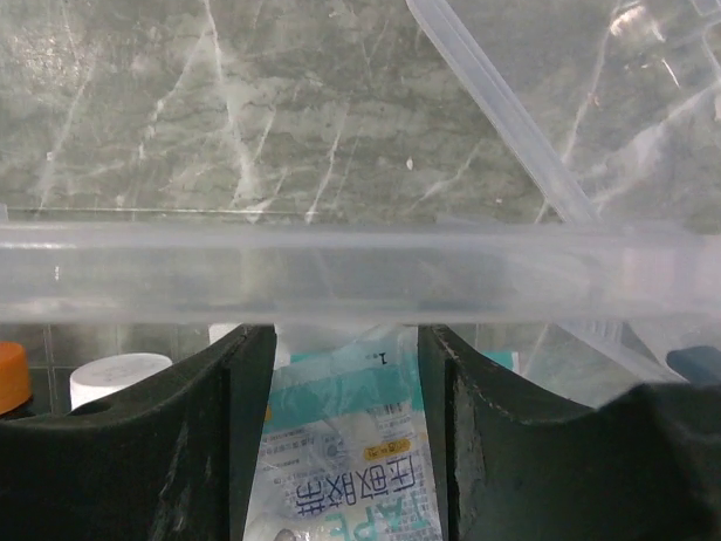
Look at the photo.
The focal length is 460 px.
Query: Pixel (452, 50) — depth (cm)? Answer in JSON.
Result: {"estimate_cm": 15.4}
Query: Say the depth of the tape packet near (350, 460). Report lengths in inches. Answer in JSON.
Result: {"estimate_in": 5.8}
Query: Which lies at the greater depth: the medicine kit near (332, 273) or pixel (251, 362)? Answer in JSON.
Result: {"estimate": "medicine kit near (332, 273)"}
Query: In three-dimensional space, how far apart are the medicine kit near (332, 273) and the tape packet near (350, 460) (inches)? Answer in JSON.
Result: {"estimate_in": 2.4}
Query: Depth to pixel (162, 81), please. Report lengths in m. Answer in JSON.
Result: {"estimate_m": 0.151}
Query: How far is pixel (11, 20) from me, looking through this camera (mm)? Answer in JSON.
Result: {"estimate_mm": 145}
